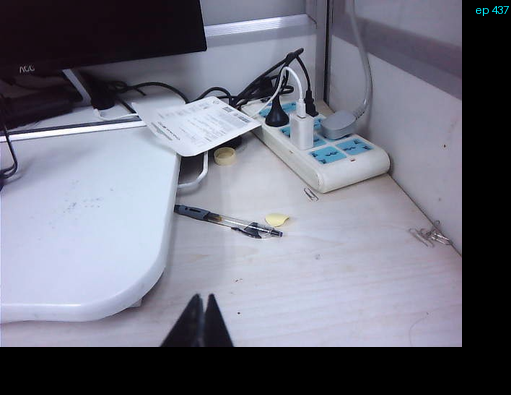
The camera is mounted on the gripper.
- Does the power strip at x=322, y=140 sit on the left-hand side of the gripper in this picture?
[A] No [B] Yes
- A
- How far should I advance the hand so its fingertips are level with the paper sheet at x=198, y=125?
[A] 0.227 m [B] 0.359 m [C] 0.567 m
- B
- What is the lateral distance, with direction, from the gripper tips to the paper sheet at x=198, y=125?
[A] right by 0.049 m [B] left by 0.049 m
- B
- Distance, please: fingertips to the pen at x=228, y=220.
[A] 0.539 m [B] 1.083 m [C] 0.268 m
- C
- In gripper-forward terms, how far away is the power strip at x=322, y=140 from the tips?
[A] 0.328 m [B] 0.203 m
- A
